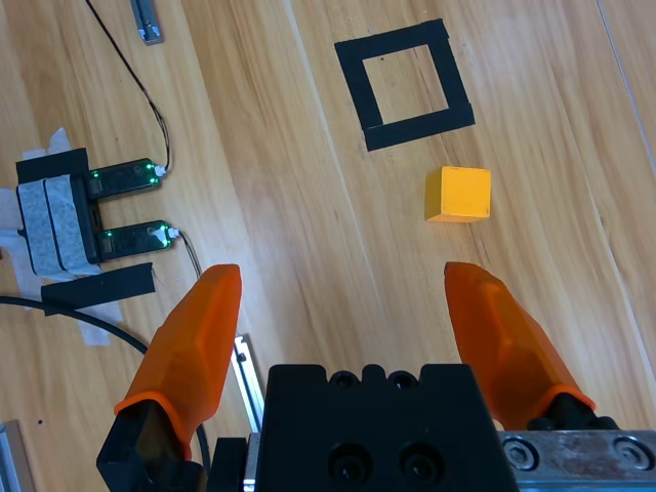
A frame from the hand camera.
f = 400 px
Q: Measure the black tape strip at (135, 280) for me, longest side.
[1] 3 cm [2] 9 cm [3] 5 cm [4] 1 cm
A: [2]
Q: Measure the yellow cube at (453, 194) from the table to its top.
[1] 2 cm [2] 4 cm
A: [2]
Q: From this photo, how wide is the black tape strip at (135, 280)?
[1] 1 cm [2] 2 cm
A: [2]
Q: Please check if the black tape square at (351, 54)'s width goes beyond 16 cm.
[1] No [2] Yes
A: [1]
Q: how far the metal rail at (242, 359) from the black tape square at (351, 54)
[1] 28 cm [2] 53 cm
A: [1]
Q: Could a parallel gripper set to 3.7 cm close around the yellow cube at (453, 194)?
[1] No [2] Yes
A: [1]
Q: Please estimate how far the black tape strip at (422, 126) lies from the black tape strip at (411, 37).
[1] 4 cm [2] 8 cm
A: [2]
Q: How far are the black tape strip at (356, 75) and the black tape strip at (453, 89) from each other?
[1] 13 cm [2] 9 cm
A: [2]
